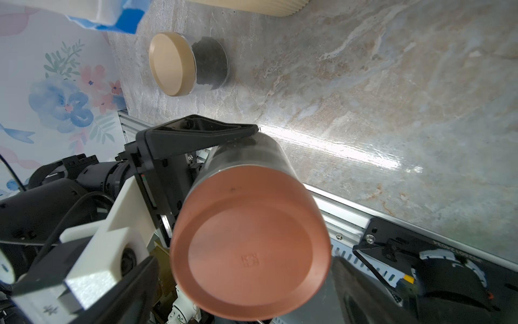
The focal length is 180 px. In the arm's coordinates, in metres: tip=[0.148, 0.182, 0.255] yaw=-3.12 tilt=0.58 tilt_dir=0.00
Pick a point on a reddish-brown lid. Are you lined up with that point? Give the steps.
Reddish-brown lid: pixel (251, 252)
Going straight down, the gripper lands at: (248, 265)
Offset right in the picture ≈ 0.003 m
Offset up in the picture ≈ 0.017 m
Picture right, in the arm's axes = (cos(yaw), sin(yaw)) = (cos(-3.12), sin(-3.12)) = (-1.000, -0.022)
Picture up, in the arm's axes = (-sin(yaw), cos(yaw)) = (0.022, -1.000)
Move = offset right × picture right + offset up × picture up = 0.003 × (-1.000, -0.022) + 0.017 × (0.022, -1.000) = (-0.003, -0.017) m
Target = tip + move = (0.148, 0.182) + (-0.003, -0.017) = (0.145, 0.165) m
Distance to move = √((-0.003)² + (-0.017)²) = 0.017 m
Lined up (within 0.02 m)? 0.017 < 0.02, so yes
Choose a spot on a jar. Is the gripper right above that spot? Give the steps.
Jar: pixel (189, 65)
Going straight down, the gripper lands at: (248, 265)
Offset right in the picture ≈ -0.201 m
Offset up in the picture ≈ 0.090 m
Picture right, in the arm's axes = (cos(yaw), sin(yaw)) = (cos(-3.12), sin(-3.12)) = (-1.000, -0.022)
Picture up, in the arm's axes = (-sin(yaw), cos(yaw)) = (0.022, -1.000)
Move = offset right × picture right + offset up × picture up = -0.201 × (-1.000, -0.022) + 0.090 × (0.022, -1.000) = (0.203, -0.086) m
Target = tip + move = (0.148, 0.182) + (0.203, -0.086) = (0.351, 0.096) m
Distance to move = √(0.203² + (-0.086)²) = 0.220 m
Lined up (within 0.02 m)? 0.220 ≥ 0.02, so no
